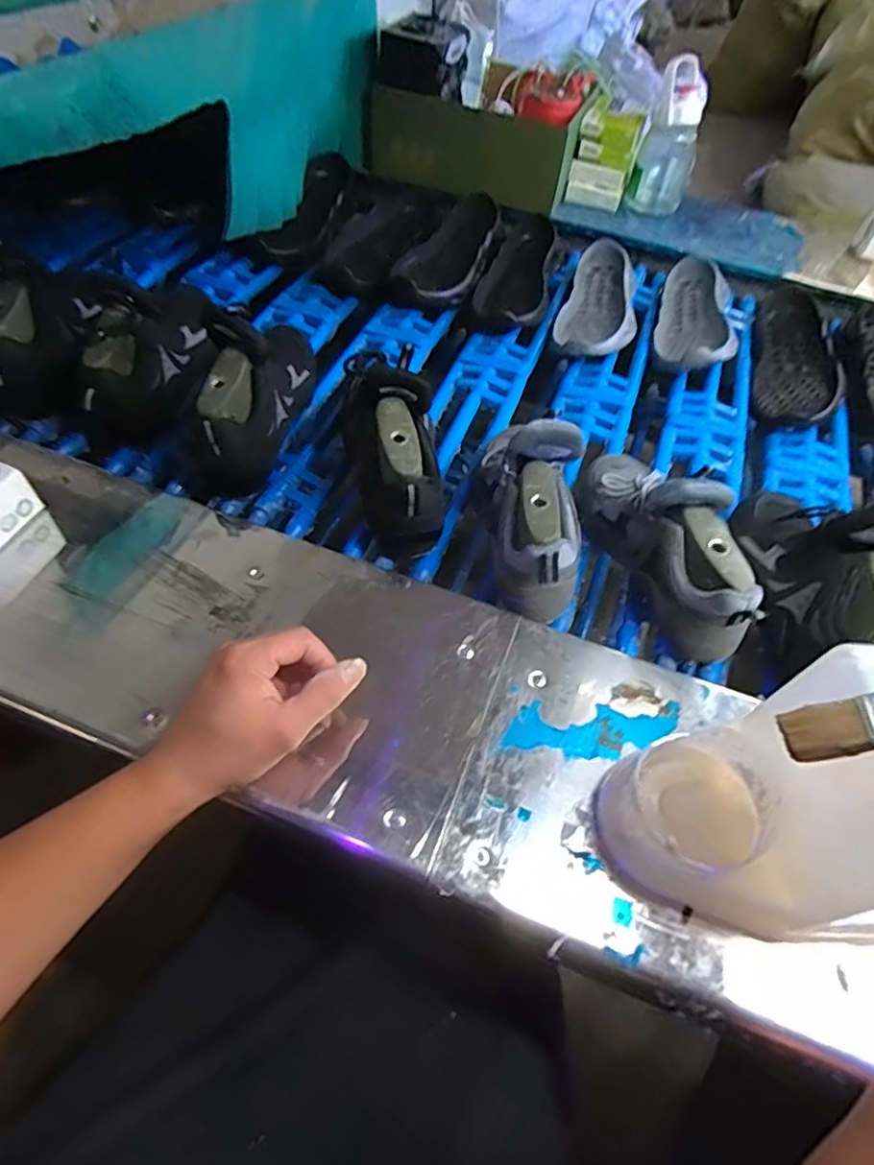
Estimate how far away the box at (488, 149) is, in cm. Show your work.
Edge pixels: (368, 133), (571, 161)
Physical size ≈ 34.5 cm
Size in pixels = sqrt((571 - 368)^2 + (161 - 133)^2) = 205 px
Focal length ≈ 610 px
Distance from the camera = focal length * physical size / size in pixels = 610 * 34.5 / 205 = 102.7 cm
